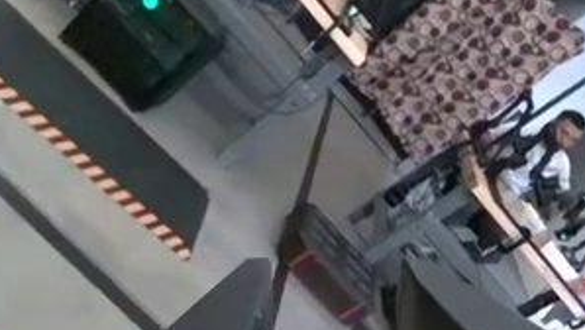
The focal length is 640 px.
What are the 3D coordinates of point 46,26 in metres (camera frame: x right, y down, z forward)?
(-1.061, -0.595, 2.706)

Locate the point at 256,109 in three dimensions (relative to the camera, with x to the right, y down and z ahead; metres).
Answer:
(-0.202, -0.306, 3.492)

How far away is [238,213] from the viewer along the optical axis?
3.089 metres

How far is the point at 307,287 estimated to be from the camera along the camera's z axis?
3.180 metres

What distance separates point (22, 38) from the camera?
8.284ft

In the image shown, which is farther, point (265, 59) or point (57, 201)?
point (265, 59)

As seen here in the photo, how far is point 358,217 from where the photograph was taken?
4.181 m

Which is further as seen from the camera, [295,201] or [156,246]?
[295,201]

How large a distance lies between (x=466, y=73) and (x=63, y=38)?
417.8 centimetres

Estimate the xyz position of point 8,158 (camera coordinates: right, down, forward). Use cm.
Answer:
(-93.4, -2.2, 206.1)

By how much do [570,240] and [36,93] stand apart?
10.123 ft

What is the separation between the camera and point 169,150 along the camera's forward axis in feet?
9.629

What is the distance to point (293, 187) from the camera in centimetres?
380.7

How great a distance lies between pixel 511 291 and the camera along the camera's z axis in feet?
12.361

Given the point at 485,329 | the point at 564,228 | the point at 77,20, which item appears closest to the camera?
the point at 485,329

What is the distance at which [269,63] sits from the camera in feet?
9.864

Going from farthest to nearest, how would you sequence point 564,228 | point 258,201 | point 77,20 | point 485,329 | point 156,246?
point 564,228 > point 258,201 > point 77,20 > point 156,246 > point 485,329

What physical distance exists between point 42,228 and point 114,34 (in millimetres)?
1115

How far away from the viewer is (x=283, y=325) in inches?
110.65

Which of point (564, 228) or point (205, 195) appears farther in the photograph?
point (564, 228)

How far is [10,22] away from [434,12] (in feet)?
14.042

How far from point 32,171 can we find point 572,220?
3.103 m

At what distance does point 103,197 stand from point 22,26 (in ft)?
2.723
